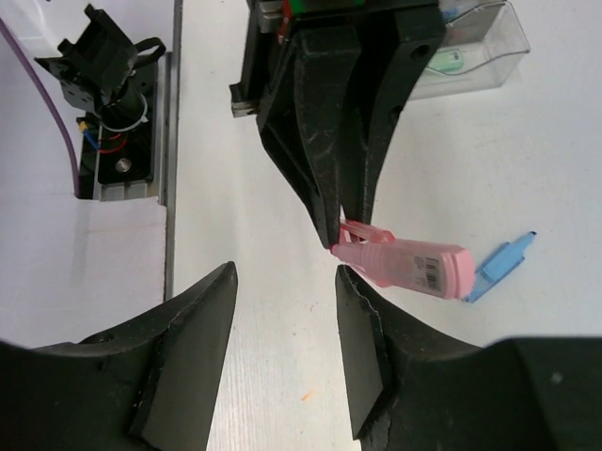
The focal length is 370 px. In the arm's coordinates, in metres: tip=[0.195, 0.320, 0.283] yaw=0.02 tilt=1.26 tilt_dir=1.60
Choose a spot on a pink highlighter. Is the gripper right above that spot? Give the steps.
Pink highlighter: pixel (435, 270)
Going straight down, the gripper lands at: (304, 336)
Error right in the image ≈ 0.057 m
Error up in the image ≈ -0.002 m
Image right, in the arm's axes = (cos(yaw), sin(yaw)) = (cos(0.02), sin(0.02)) = (1.000, 0.020)
Image up, in the arm's axes = (-sin(yaw), cos(yaw)) = (-0.020, 1.000)
Move = error right * image right + error up * image up = 0.057 * (1.000, 0.020) + (-0.002) * (-0.020, 1.000) = (0.057, -0.001) m
Target = tip + move = (0.195, 0.320) + (0.057, -0.001) = (0.252, 0.319) m
Distance to move = sqrt(0.057^2 + (-0.001)^2) = 0.057 m
Lined up (within 0.02 m)? 0.057 >= 0.02, so no
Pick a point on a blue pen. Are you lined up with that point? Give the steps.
Blue pen: pixel (504, 260)
Going straight down, the gripper lands at: (304, 336)
Error right in the image ≈ 0.218 m
Error up in the image ≈ 0.078 m
Image right, in the arm's axes = (cos(yaw), sin(yaw)) = (cos(0.02), sin(0.02)) = (1.000, 0.020)
Image up, in the arm's axes = (-sin(yaw), cos(yaw)) = (-0.020, 1.000)
Move = error right * image right + error up * image up = 0.218 * (1.000, 0.020) + 0.078 * (-0.020, 1.000) = (0.216, 0.082) m
Target = tip + move = (0.195, 0.320) + (0.216, 0.082) = (0.411, 0.402) m
Distance to move = sqrt(0.216^2 + 0.082^2) = 0.231 m
Lined up (within 0.02 m)? 0.231 >= 0.02, so no
